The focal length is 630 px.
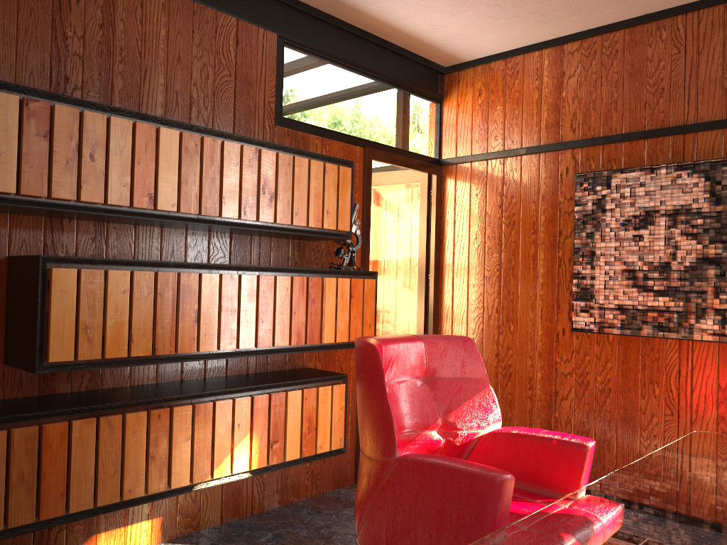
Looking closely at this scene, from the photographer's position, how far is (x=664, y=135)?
3.19 meters

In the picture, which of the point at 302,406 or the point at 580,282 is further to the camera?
the point at 580,282

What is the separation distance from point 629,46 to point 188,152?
2391 millimetres

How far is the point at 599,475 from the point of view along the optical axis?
3.38 m

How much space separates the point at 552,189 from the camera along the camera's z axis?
361cm

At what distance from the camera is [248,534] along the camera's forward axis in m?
2.83

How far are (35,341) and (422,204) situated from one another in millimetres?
2657

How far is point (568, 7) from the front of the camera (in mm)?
3214

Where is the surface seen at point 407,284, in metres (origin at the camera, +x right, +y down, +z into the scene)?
(0.29, 0.08, 4.23)

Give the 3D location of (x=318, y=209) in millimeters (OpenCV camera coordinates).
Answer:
(-210, -292, 2929)

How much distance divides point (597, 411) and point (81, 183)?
2758 millimetres

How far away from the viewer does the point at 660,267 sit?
3.13m

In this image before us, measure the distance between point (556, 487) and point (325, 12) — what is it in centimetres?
260

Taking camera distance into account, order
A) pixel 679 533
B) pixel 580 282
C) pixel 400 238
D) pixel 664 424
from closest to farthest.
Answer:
pixel 679 533 < pixel 664 424 < pixel 580 282 < pixel 400 238

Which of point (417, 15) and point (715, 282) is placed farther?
point (417, 15)

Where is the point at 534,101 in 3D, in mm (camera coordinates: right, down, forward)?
(1006, -1010, 3710)

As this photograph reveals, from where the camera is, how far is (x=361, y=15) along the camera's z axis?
11.1ft

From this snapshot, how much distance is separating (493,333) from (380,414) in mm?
2081

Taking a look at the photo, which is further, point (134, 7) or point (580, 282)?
point (580, 282)

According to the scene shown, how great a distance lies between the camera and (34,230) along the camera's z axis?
2.33m

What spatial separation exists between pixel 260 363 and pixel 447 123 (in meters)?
2.06

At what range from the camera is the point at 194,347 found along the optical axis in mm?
2457

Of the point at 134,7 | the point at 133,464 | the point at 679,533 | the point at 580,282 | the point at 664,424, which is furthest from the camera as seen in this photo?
the point at 580,282
